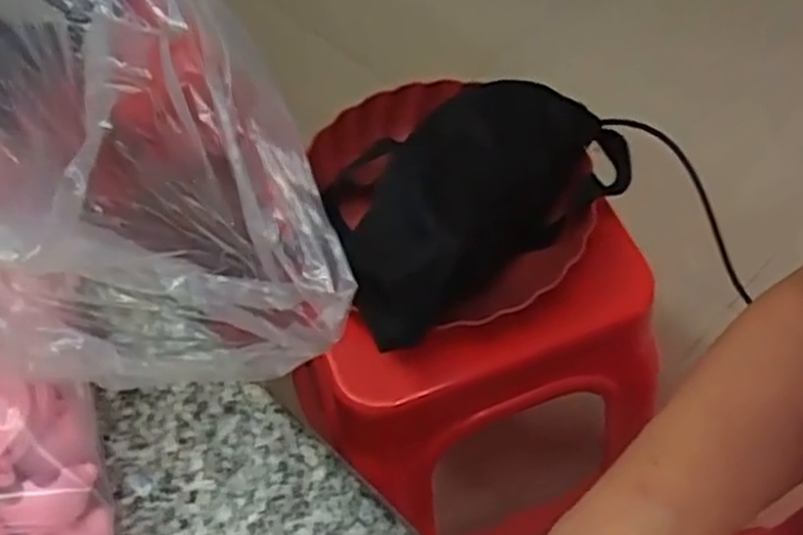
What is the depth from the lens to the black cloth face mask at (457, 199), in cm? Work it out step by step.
Opposite edges: (358, 314), (625, 140)
Physical span across the line of sight ≈ 24.9 cm
Span in pixels = √((625 - 358)² + (314 - 140)²) = 319 px
Focal length ≈ 790 px
Distance = focal length · physical span / span in pixels = 790 · 24.9 / 319 = 61.7 cm
